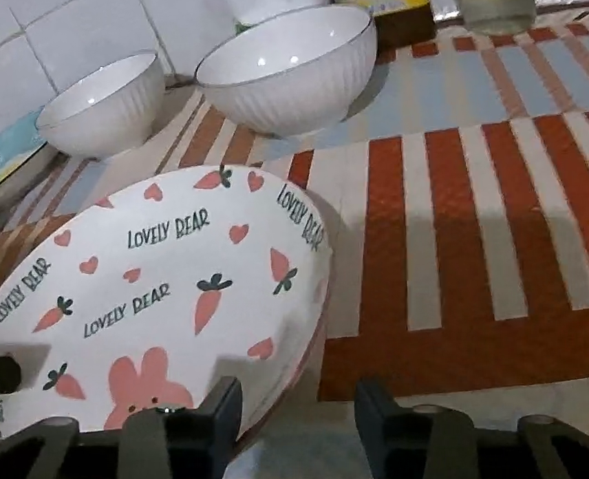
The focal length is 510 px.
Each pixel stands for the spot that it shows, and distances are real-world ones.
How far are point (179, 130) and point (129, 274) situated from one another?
174 millimetres

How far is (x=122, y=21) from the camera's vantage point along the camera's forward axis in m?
0.473

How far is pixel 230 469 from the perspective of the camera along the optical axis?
0.556ft

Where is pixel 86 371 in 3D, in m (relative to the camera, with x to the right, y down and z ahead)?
(-0.099, 0.062, 0.225)

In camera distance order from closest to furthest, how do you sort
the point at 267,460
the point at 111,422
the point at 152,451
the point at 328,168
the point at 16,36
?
the point at 152,451
the point at 267,460
the point at 111,422
the point at 328,168
the point at 16,36

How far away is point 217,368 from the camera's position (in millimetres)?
200

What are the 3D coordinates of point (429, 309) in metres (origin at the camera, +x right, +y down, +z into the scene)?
(0.053, 0.027, 0.196)

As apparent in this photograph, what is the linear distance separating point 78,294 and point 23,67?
1.296 feet

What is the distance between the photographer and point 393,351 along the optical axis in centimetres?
18.7

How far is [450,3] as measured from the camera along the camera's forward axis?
1.352 ft

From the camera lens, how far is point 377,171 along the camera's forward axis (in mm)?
276

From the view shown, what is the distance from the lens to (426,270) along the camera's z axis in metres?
0.212

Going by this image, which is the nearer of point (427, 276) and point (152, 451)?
point (152, 451)

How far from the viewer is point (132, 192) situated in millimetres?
282

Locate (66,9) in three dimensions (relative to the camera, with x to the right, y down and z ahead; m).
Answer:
(-0.239, -0.246, 0.465)

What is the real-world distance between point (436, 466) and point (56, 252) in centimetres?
25.9

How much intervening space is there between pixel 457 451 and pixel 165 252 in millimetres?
216

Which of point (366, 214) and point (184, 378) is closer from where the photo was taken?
point (184, 378)

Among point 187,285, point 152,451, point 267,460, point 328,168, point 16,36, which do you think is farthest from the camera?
point 16,36

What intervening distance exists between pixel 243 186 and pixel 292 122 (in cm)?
6.9

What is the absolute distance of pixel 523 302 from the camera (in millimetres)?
183

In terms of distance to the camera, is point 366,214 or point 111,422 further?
point 366,214

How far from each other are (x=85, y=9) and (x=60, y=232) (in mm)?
312
